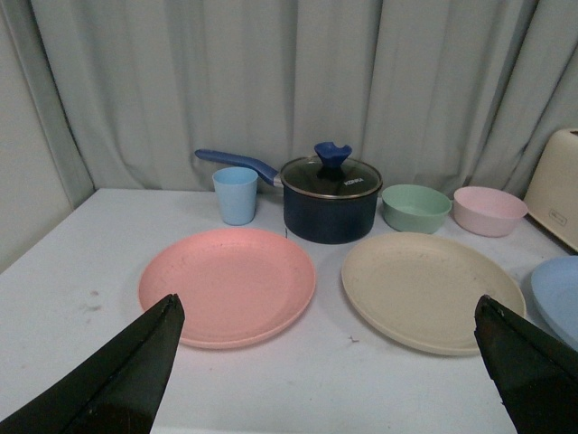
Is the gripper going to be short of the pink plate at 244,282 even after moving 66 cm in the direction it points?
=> No
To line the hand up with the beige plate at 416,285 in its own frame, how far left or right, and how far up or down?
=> Move 16.6 cm to the right and 25.0 cm down.
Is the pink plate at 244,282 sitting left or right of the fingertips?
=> It's left for the pink plate at 244,282.
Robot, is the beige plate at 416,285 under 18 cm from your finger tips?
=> No
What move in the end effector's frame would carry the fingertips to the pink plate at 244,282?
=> Measured from the fingertips in the end effector's frame, the pink plate at 244,282 lies 7.0 cm to the left, 25.1 cm down and 31.2 cm forward.
